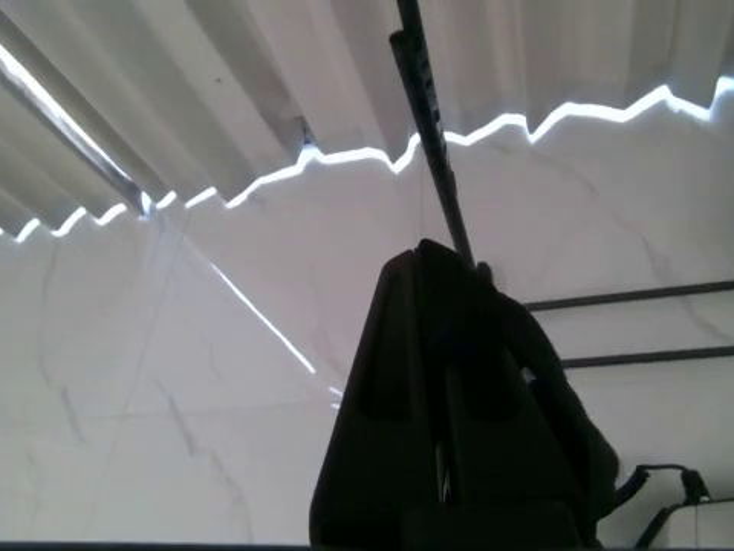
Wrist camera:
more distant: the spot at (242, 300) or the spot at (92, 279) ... The spot at (92, 279)
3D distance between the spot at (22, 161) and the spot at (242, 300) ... 1.0 meters
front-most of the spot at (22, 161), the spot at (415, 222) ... The spot at (415, 222)
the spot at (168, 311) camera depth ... 1.4 meters
